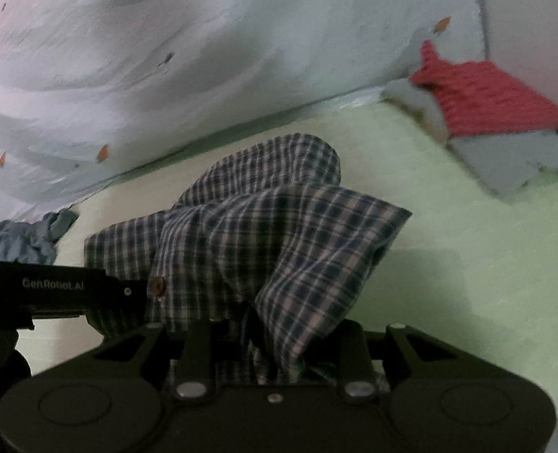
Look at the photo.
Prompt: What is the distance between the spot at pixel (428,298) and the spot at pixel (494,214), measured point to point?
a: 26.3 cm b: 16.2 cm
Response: b

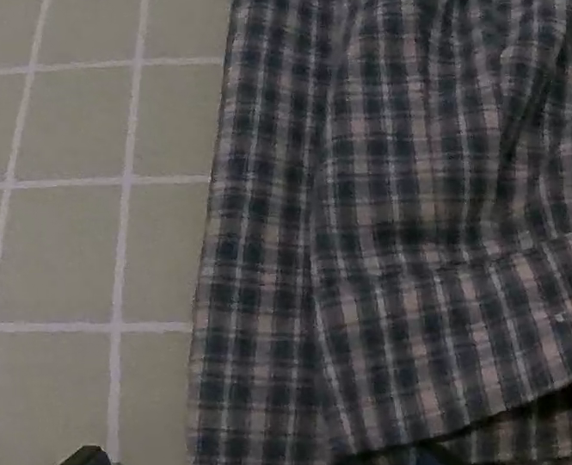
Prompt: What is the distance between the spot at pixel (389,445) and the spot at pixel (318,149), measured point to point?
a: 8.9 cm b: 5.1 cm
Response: a

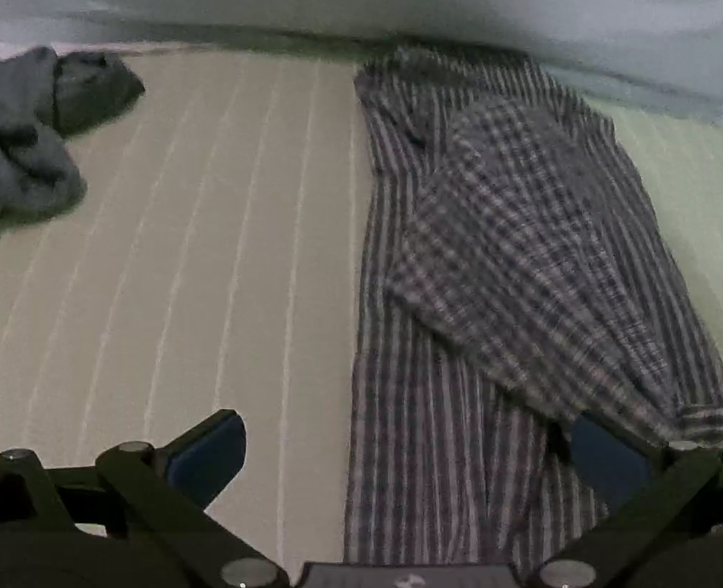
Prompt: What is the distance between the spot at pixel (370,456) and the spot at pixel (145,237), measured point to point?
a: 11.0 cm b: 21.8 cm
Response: b

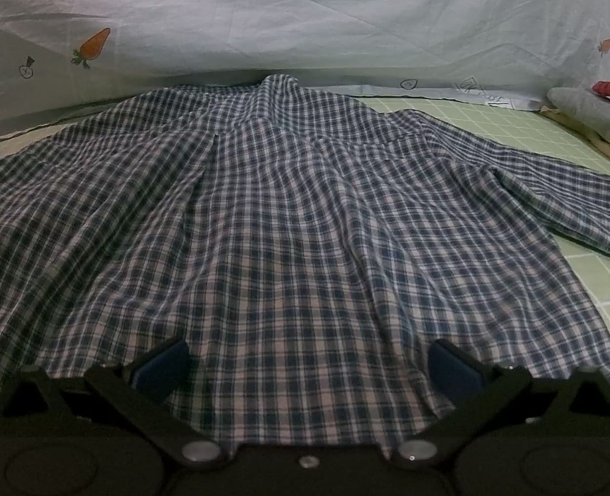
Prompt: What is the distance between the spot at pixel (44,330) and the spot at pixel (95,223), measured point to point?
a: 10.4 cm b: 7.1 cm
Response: b

